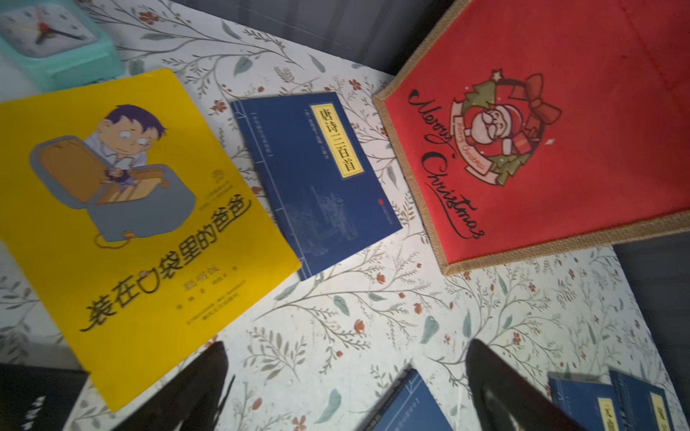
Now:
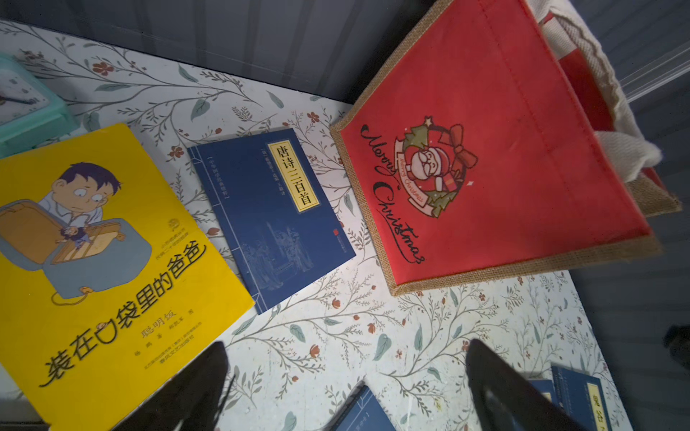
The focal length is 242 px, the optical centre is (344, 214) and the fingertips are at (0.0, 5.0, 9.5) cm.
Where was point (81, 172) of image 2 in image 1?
[126, 114]
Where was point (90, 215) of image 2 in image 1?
[135, 158]
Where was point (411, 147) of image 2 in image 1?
[472, 108]
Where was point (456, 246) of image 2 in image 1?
[526, 216]
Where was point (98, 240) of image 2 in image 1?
[142, 184]
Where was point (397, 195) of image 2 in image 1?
[451, 164]
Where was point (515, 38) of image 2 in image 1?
out of view
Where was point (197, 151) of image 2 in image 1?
[240, 105]
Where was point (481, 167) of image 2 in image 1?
[565, 121]
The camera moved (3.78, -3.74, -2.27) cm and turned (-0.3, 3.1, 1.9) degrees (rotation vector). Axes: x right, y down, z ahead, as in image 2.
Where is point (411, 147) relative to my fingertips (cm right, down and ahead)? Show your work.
Match in image 1: (472, 108)
Lens distortion: small
With the camera's turn undone = (472, 108) rotated by (0.3, -3.1, -1.9) degrees = (452, 105)
Parallax in y = 105 - 147 = -42 px
Pixels from centre = 105 - 214 = -109 px
Depth = (focal length * move down - pixels from centre * move ahead) / parallax = (242 * (-3.74) - (-109) * (-2.27)) / (-42) = (-905.08 - 247.43) / (-42) = -1152.51 / (-42) = 27.4 cm
Right of the camera: about 7.6 cm
Down from the camera: about -7.2 cm
From the fingertips = (right, down, depth) - fingertips = (7.6, -7.2, 27.4) - (0.0, 5.0, 9.5) = (7.6, -12.2, 17.9) cm
Between the fingers? no
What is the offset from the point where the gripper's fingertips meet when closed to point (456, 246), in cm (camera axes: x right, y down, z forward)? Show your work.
Match in image 1: (526, 216)
Lens distortion: small
With the camera's turn undone = (526, 216) rotated by (0.3, -3.1, -1.9) degrees = (506, 209)
Parallax in x = 506 - 456 = 50 px
Pixels from centre = 506 - 344 = 162 px
Depth = (focal length * move right - pixels from centre * move ahead) / parallax = (242 * 3.78 - 162 * (-2.27)) / 50 = (914.76 - (-367.74)) / 50 = 1282.5 / 50 = 25.6 cm
Right of the camera: about 11.8 cm
Down from the camera: about 3.1 cm
From the fingertips = (right, down, depth) - fingertips = (11.8, 3.1, 25.6) - (0.0, 5.0, 9.5) = (11.8, -1.9, 16.1) cm
Between the fingers? no
